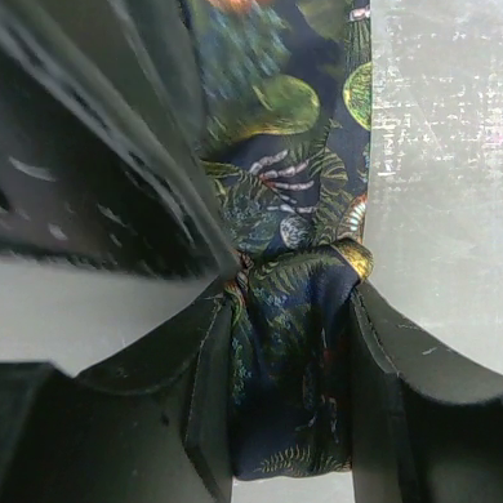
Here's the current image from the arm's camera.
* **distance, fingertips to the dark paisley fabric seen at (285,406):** 4 cm.
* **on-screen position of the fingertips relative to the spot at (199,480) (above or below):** Above.
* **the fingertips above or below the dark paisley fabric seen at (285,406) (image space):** Above.
